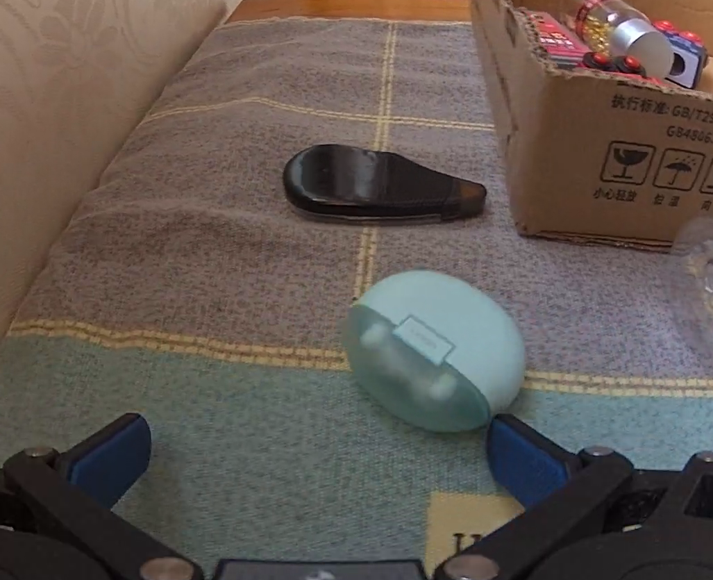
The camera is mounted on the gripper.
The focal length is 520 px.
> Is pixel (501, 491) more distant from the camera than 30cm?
no
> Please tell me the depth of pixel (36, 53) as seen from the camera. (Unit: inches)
7.3in
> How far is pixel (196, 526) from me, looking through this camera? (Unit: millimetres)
137mm
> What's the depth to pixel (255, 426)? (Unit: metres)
0.160m
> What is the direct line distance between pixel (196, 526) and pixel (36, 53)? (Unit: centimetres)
21.0cm
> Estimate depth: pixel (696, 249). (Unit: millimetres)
171mm
